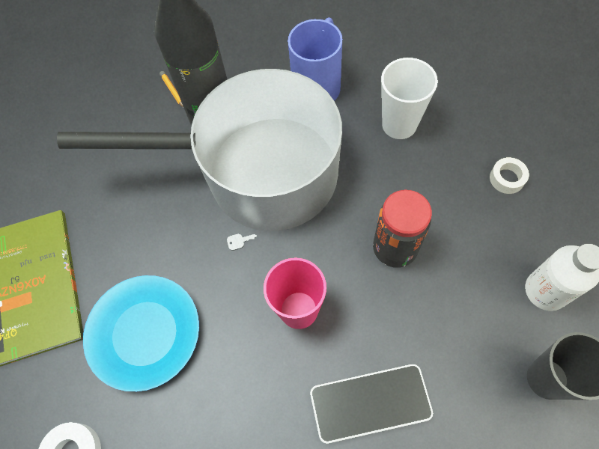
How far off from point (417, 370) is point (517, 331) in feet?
0.473

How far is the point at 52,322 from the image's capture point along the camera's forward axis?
0.716 metres

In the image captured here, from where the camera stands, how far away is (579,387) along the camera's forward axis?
0.631 m

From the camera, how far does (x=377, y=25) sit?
0.917m

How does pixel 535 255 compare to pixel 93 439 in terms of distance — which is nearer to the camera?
pixel 93 439

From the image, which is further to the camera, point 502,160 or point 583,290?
point 502,160

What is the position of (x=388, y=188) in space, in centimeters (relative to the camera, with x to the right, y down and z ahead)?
(13.1, -5.2, 78.8)

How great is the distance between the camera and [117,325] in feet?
2.358

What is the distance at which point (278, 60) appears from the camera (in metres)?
0.895

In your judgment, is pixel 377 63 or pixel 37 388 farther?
pixel 377 63

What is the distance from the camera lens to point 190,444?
0.658 meters

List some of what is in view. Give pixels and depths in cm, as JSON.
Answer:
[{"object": "key", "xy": [238, 241], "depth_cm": 76.2}, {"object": "mug", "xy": [315, 47], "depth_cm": 83.5}]

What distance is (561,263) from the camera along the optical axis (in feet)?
2.051

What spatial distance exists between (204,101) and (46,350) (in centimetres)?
39.5

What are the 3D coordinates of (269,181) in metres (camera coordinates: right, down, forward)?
(-0.045, -0.064, 0.798)

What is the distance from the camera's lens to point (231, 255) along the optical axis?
0.757m

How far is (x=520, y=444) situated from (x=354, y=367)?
215mm

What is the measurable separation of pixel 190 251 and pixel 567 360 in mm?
511
